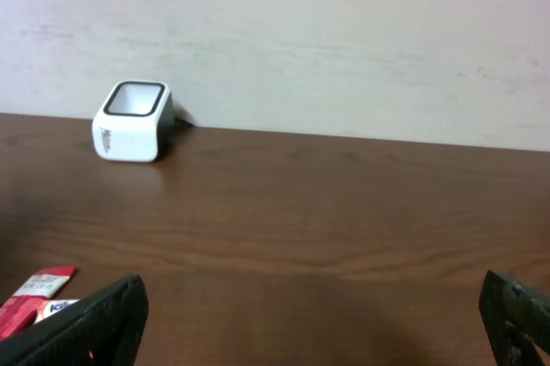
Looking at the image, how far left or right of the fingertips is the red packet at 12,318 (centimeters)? Left: 22.3 cm.
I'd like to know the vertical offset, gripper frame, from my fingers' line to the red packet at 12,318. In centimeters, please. Down: 12.5 cm.
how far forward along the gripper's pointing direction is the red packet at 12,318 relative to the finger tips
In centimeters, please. 10.8 cm.
